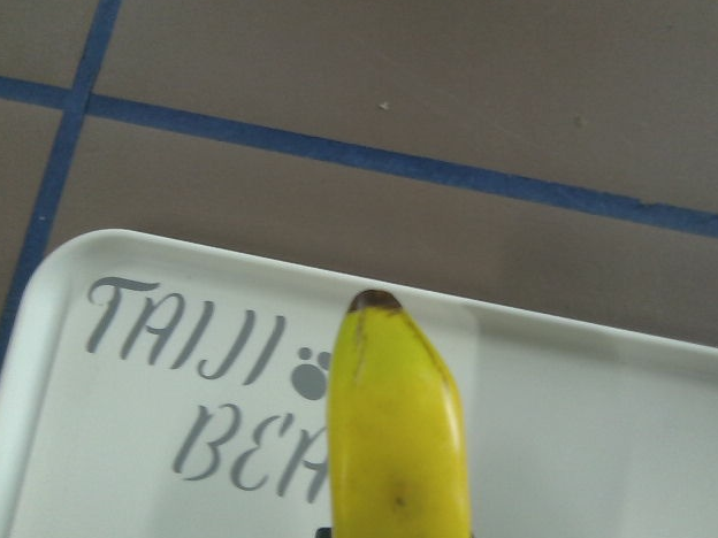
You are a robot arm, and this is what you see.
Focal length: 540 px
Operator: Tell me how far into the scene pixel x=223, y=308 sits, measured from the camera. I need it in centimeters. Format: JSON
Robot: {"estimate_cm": 20.7}
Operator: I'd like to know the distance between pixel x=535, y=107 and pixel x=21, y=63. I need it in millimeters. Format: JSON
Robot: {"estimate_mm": 221}
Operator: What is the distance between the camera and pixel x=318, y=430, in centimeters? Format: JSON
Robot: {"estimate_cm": 19.7}
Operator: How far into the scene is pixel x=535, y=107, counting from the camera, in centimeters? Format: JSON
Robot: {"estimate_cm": 22.0}
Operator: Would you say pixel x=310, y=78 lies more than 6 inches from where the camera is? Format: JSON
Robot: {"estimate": true}
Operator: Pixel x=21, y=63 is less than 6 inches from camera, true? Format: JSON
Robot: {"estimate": false}
